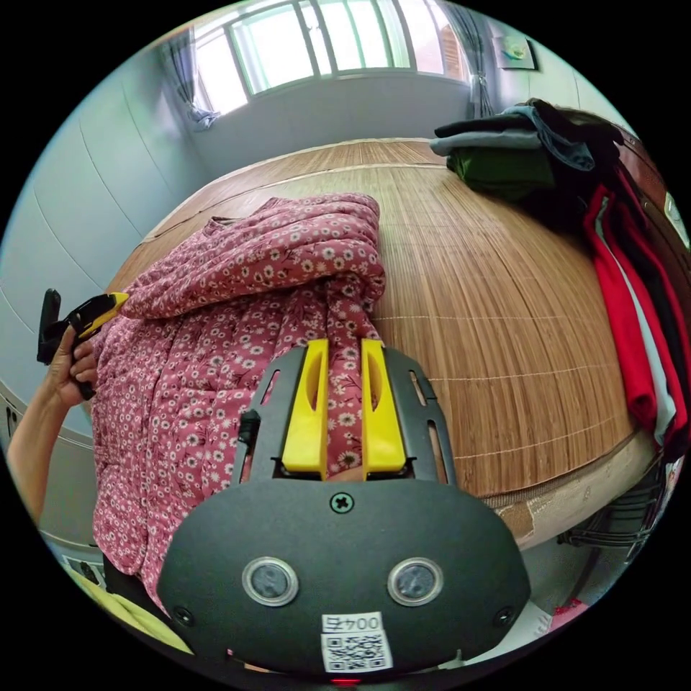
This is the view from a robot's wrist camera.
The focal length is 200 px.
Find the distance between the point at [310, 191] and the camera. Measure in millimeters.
427 mm

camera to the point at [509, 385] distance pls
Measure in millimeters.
156 mm

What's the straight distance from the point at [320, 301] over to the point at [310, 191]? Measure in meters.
0.443 m

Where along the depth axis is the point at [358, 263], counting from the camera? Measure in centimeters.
16.8 cm

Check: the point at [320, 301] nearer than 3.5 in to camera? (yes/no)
No

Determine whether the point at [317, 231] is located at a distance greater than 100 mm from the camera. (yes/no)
Yes

